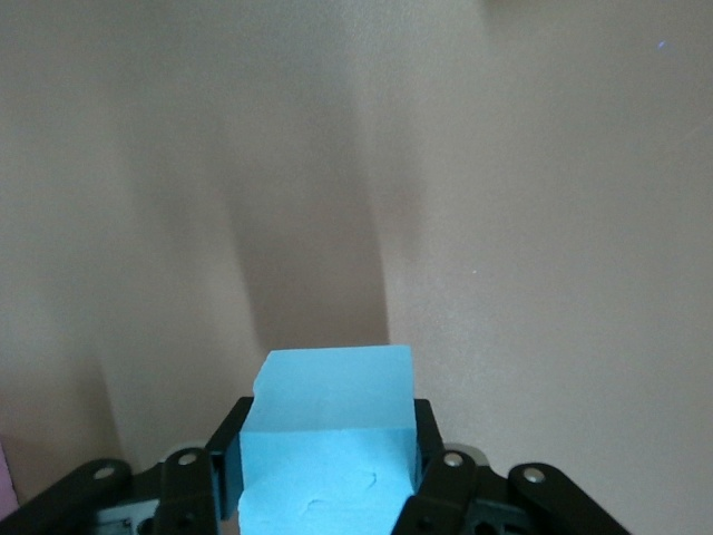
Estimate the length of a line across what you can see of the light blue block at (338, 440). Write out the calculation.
Real span: about 5.3 cm
Edges: (241, 440), (416, 440)
Span in pixels = 416 - 241 = 175 px
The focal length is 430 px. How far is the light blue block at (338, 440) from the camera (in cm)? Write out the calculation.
Depth = focal length * real span / span in pixels = 430 * 5.3 / 175 = 13.0 cm
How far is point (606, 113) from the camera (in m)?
0.207
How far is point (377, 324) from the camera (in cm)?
23.4
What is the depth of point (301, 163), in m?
0.215
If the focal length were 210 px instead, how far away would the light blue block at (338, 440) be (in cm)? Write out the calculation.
Depth = focal length * real span / span in pixels = 210 * 5.3 / 175 = 6.4 cm
